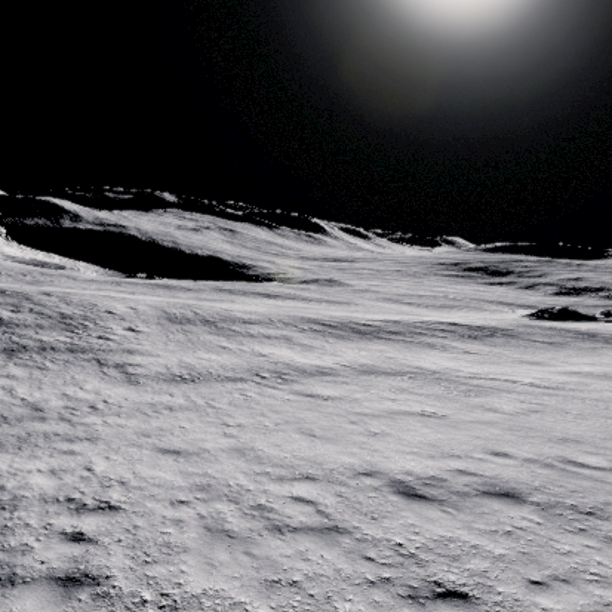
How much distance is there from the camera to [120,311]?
3376 centimetres

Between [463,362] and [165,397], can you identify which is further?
[463,362]

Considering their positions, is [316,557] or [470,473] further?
[470,473]

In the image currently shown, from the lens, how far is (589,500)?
32.4ft

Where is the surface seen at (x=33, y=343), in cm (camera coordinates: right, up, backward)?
(-1406, -193, -2268)

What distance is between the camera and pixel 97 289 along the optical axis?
61.3 m

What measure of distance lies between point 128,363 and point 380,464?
13881 millimetres

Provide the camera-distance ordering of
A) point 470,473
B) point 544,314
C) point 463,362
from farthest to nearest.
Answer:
point 544,314, point 463,362, point 470,473

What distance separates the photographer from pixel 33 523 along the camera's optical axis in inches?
286

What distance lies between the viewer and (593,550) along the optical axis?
25.9ft

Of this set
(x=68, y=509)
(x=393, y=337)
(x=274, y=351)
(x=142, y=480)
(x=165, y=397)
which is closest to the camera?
(x=68, y=509)

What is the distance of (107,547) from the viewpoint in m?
6.76

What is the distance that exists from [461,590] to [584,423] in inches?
454

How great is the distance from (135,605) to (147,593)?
10.4 inches

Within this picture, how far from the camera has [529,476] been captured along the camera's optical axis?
10973 mm

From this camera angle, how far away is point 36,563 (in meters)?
6.18

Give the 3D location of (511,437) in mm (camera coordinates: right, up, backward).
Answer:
(5680, -3799, -13887)

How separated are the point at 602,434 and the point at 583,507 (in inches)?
240

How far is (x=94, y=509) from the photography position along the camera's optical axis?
7.94m

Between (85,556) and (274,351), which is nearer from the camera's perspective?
(85,556)

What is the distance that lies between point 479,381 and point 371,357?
666 centimetres

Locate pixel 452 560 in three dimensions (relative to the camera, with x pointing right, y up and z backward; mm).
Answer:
(2216, -3935, -7233)

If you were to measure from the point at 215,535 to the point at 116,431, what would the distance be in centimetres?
619
